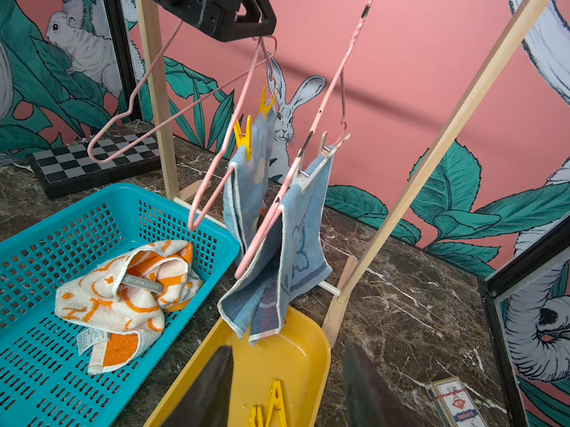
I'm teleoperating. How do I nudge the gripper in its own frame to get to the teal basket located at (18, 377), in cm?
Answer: 33.5 cm left, 21.0 cm down and 12.0 cm forward
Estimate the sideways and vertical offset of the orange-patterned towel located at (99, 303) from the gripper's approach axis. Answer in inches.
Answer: 10.9 in left and 6.8 in down
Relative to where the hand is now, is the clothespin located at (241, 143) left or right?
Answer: left
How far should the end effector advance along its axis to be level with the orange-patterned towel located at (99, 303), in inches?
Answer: about 7.8 in
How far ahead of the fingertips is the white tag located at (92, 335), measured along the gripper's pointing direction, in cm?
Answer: about 16.8 cm
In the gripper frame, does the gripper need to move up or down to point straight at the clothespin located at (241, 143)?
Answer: up
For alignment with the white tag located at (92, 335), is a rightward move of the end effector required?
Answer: no
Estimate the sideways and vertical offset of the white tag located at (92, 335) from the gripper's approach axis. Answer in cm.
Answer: 27.3 cm left and 19.8 cm down
